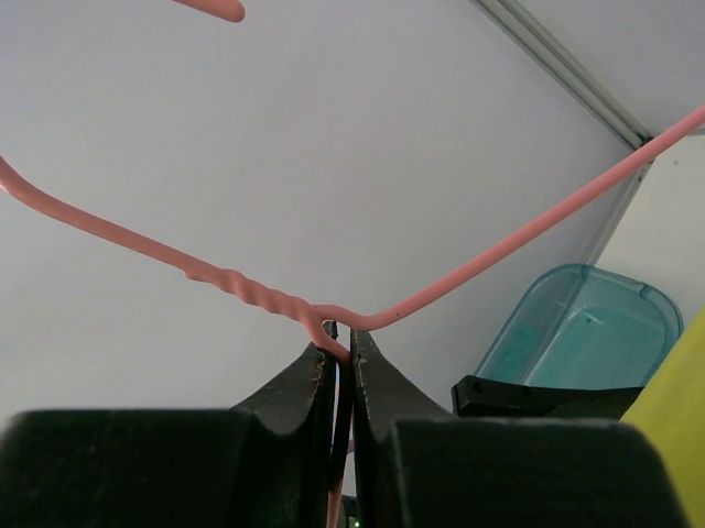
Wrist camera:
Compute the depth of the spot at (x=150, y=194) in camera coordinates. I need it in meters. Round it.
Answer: 0.56 m
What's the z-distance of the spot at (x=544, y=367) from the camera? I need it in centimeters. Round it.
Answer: 71 cm
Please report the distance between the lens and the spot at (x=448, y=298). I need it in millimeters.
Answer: 729 mm
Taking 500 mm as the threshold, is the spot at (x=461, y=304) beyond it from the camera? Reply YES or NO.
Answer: YES
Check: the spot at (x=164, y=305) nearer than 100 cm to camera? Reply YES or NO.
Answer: YES
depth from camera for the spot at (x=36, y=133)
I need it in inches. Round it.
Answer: 20 in
